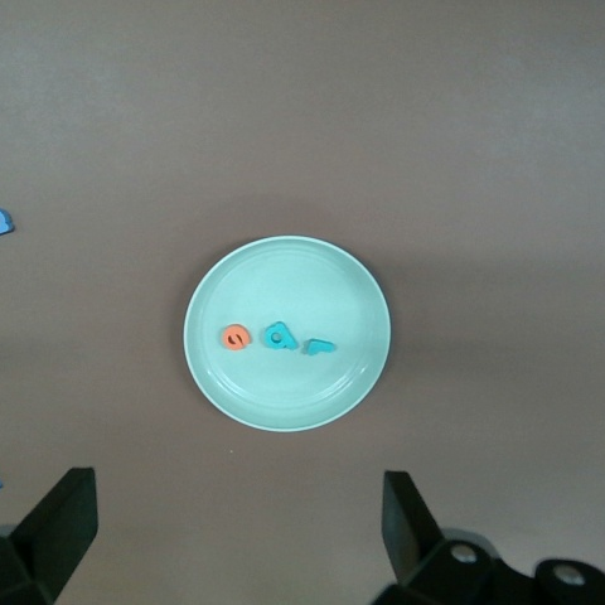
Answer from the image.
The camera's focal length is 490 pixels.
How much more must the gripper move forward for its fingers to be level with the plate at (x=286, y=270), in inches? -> That'd be 12.4 in.
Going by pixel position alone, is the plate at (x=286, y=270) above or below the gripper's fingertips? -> In the picture, the plate at (x=286, y=270) is above the gripper's fingertips.
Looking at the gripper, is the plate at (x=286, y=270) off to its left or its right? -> Pretty sure it's right.
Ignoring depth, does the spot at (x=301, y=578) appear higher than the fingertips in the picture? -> No.
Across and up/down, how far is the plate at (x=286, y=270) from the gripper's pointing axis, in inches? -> The gripper should go 0.9 in right and 2.2 in up.
